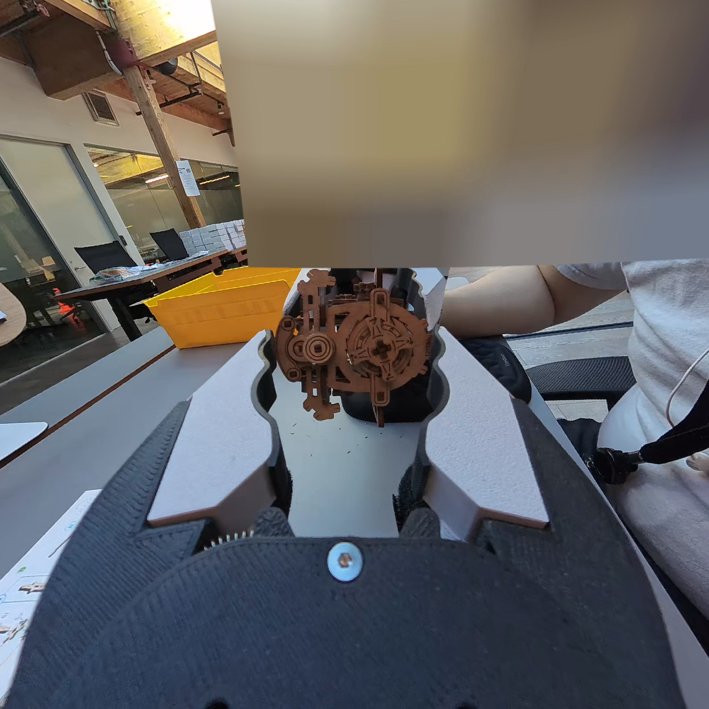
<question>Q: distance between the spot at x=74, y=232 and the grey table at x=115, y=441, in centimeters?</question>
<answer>The distance is about 540.5 cm.</answer>
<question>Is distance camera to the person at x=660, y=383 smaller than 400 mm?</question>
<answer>yes</answer>
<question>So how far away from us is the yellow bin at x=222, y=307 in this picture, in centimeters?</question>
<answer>The depth is 50.0 cm.</answer>
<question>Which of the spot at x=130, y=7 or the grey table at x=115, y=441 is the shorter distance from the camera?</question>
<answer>That's the grey table at x=115, y=441.</answer>
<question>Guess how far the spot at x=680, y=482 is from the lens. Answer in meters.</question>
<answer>0.213 m, roughly.</answer>
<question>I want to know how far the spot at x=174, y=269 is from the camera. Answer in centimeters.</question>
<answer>About 218.8 cm from the camera.</answer>
